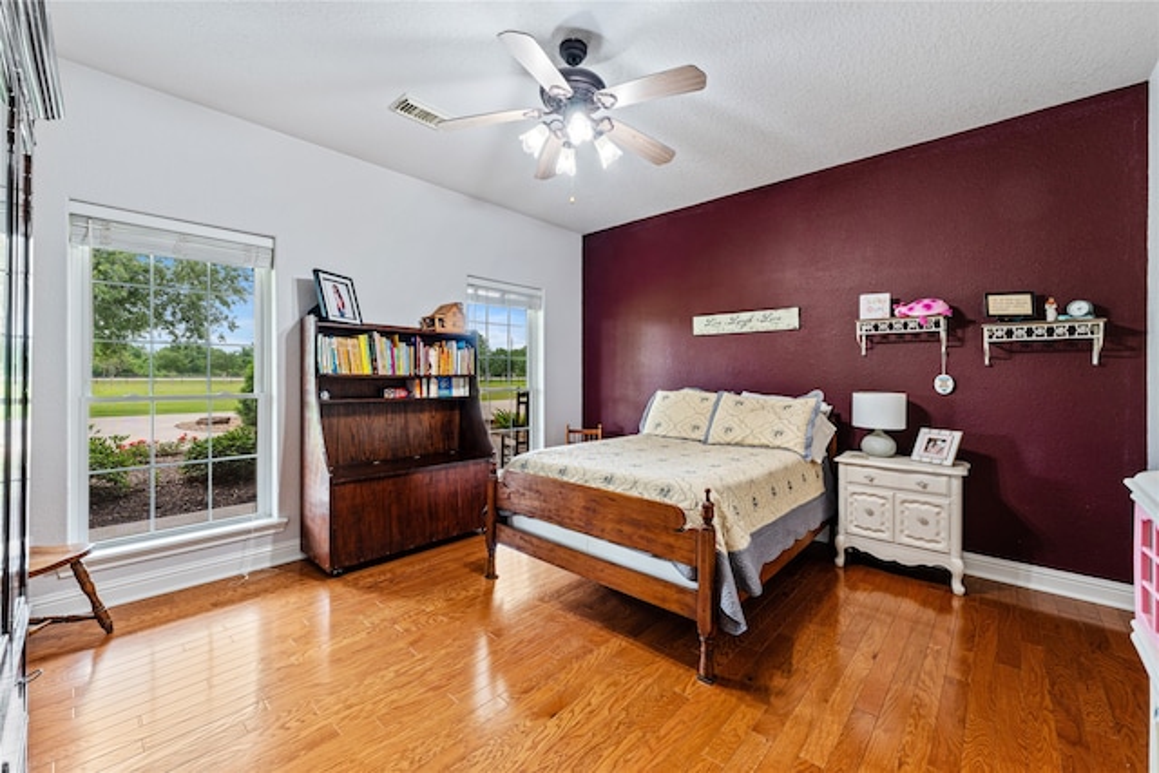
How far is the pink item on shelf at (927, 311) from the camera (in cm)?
315.8
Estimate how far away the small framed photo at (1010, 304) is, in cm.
286.0
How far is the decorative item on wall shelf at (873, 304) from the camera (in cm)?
341.8
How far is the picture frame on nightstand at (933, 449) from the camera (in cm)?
298.0
